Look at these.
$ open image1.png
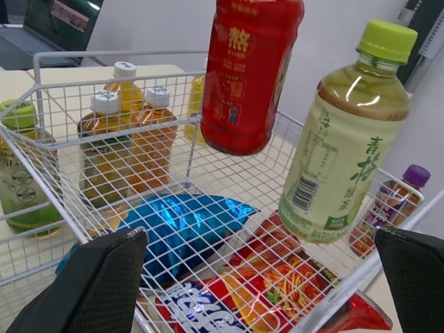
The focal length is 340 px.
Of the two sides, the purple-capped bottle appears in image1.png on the right.
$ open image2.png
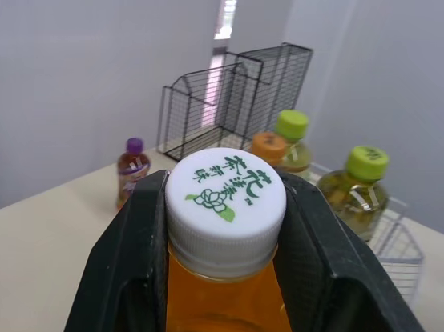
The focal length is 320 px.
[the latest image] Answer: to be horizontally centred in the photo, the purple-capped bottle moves right.
